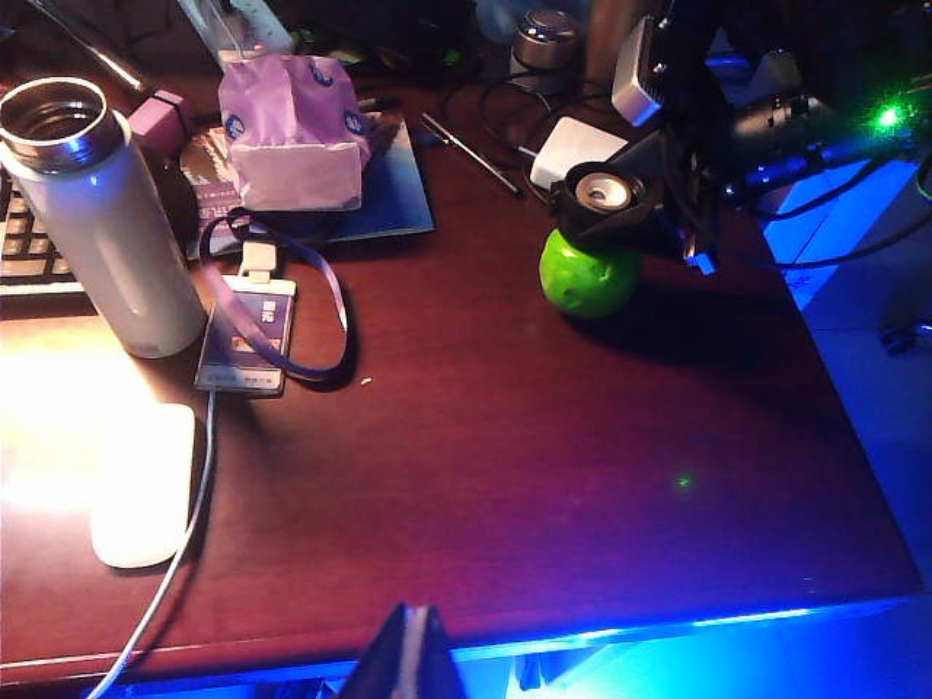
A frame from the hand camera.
Input: Check whether the width of the mouse near [140, 503] is under 5 cm.
Output: no
Input: What is the length of the mouse near [140, 503] at its widest or tallest, whichever is longer?
Output: 11.0 cm
Input: Estimate depth: the mouse near [140, 503].
Output: 43.2 cm
